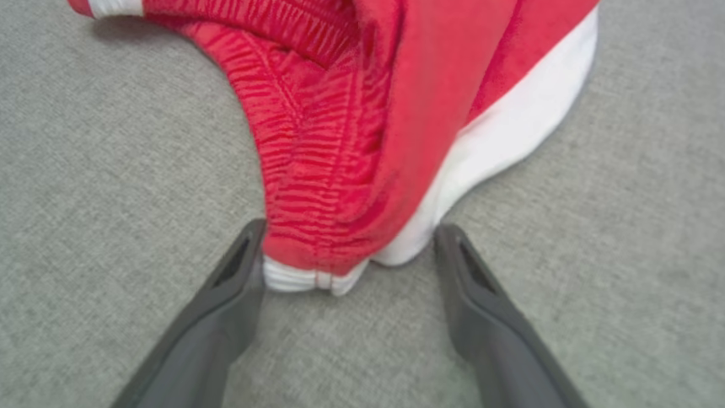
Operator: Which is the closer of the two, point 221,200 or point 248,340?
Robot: It looks like point 248,340 is nearer.
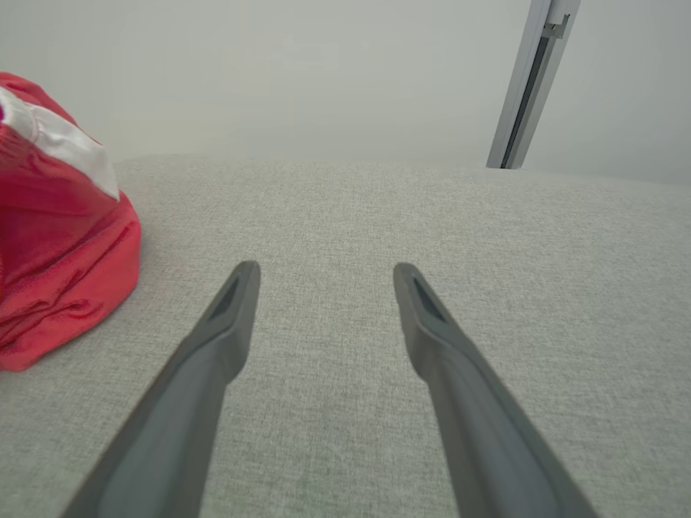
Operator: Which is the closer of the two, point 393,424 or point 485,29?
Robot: It looks like point 393,424 is nearer.
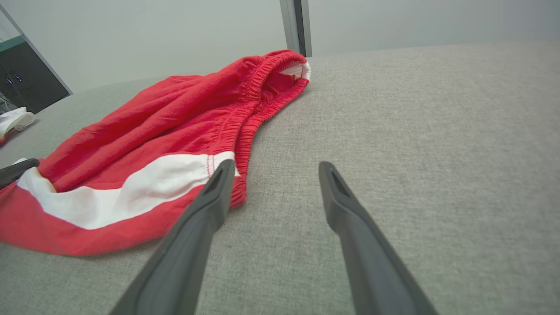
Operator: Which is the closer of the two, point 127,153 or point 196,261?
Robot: It looks like point 196,261 is nearer.
